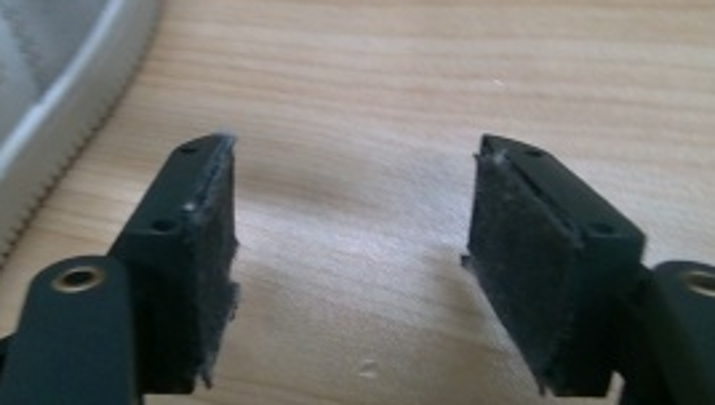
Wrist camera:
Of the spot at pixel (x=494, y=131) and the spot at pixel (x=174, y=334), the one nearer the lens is the spot at pixel (x=174, y=334).
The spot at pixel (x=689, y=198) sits 12.8 centimeters from the camera.
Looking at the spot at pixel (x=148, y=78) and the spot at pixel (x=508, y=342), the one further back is the spot at pixel (x=148, y=78).
